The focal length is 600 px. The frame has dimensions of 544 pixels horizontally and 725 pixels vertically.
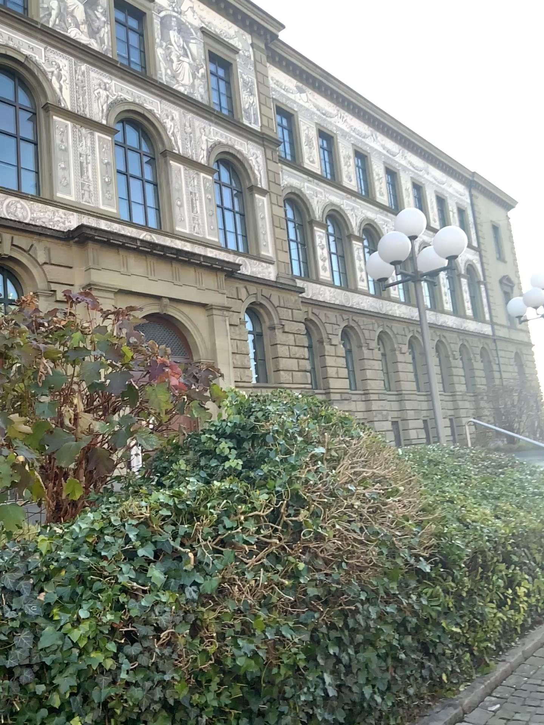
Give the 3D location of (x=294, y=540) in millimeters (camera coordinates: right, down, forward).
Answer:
(127, 988, 3195)

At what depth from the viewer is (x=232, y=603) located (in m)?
2.63

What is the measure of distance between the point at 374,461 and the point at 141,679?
7.39ft

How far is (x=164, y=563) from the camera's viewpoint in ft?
8.00

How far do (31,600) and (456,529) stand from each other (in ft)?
10.5

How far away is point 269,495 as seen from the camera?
3.03m

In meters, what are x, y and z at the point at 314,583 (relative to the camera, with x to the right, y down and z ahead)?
(0.23, 1.18, 3.10)

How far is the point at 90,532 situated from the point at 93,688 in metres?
0.58

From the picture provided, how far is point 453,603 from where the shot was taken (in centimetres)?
410

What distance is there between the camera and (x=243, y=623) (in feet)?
8.57

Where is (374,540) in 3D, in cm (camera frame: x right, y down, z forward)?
(60, 108, 348)

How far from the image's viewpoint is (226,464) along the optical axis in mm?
3088

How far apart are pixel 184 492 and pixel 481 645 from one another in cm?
261

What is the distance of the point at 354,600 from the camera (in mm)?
3270

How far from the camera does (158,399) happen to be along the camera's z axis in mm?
3467

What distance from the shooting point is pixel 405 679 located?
11.2 feet

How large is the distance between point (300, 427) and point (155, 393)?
3.05 ft
